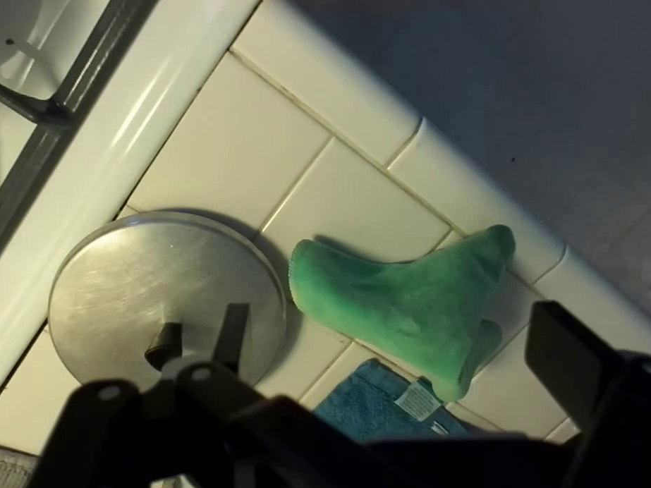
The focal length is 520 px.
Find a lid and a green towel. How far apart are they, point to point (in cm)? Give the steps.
Lid: pixel (159, 270), depth ≈ 33.2 cm
Green towel: pixel (406, 305), depth ≈ 30.5 cm
Offset in the image plane ≈ 15.4 cm
Depth offset = 33.2 - 30.5 = 2.7 cm
Distance = √(offset in the image plane² + depth offset²) = √(15.4² + 2.7²) = 15.6 cm
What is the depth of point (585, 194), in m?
1.545
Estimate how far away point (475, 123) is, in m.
1.409
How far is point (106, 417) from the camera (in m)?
0.099
